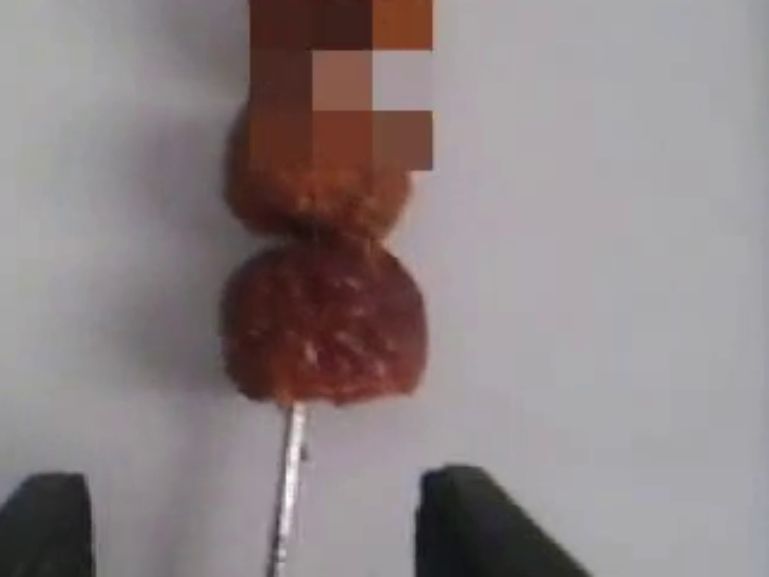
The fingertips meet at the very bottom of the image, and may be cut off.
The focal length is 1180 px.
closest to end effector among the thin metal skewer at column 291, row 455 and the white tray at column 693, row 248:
the thin metal skewer
